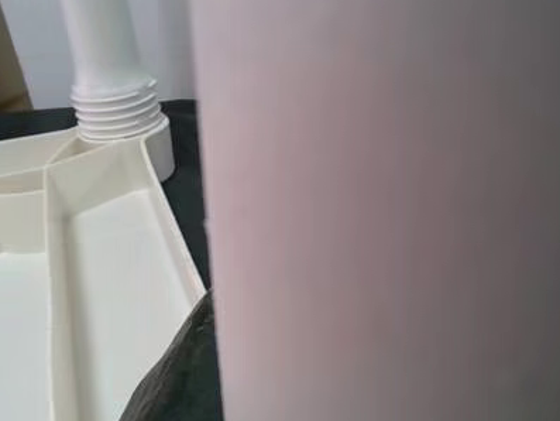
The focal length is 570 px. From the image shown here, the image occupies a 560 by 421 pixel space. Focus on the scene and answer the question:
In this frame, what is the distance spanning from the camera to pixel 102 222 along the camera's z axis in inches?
13.66

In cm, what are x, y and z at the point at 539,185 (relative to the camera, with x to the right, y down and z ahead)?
(2.5, -0.2, 5.4)

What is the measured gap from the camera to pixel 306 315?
62 millimetres

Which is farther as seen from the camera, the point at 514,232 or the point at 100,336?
the point at 100,336

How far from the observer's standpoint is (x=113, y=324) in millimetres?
258

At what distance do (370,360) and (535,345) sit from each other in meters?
0.02

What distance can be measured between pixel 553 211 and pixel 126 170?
1.122ft

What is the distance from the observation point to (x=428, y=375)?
0.200 feet

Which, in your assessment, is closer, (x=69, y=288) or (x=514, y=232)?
(x=514, y=232)

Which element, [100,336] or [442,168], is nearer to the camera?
[442,168]

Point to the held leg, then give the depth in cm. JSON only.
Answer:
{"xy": [452, 222], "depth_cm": 5.6}

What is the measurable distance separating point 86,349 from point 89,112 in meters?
0.19

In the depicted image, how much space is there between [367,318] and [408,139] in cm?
2.0

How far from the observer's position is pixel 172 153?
0.41 meters

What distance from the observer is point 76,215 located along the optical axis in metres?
0.35

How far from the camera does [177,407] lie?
0.223 feet

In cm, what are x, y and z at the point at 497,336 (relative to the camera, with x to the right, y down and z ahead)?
(2.3, 1.3, 5.8)

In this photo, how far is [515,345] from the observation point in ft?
0.19
